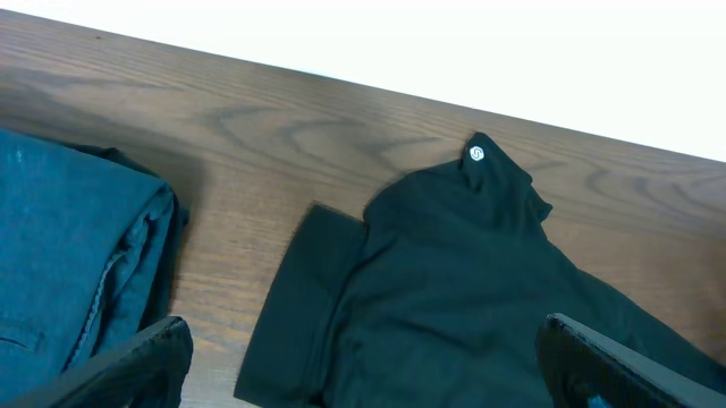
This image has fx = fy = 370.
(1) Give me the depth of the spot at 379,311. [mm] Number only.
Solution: 402
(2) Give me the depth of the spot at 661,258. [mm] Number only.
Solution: 534
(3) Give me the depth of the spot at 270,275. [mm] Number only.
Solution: 390
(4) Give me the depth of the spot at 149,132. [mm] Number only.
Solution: 415
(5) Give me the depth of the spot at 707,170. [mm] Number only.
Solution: 633
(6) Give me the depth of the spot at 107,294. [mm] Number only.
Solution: 269
